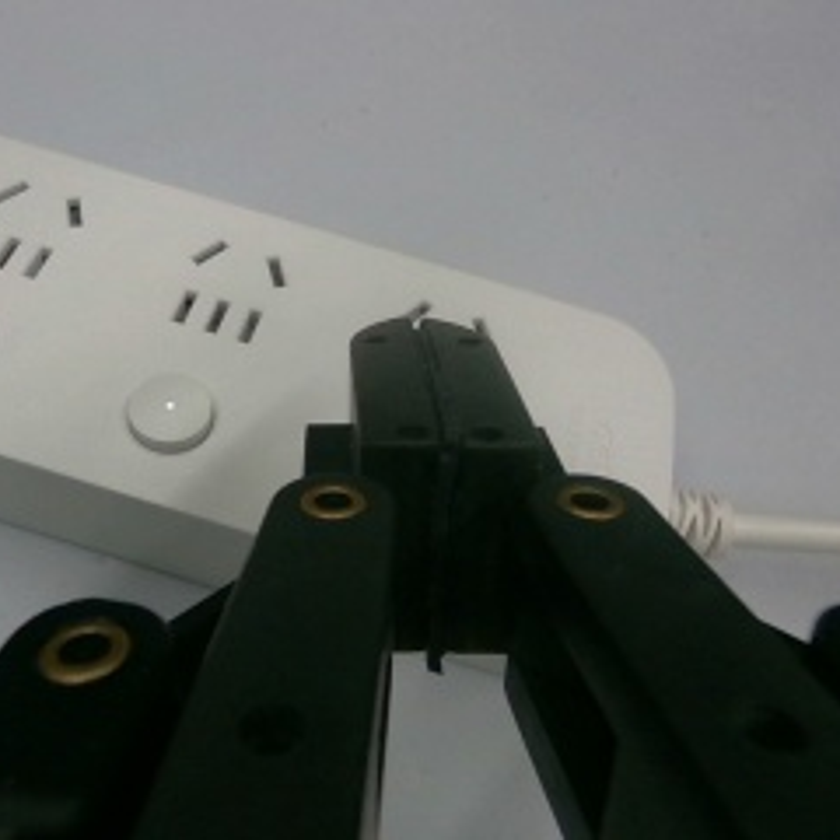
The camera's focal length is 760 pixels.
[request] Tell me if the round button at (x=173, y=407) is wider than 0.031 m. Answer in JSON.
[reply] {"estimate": false}
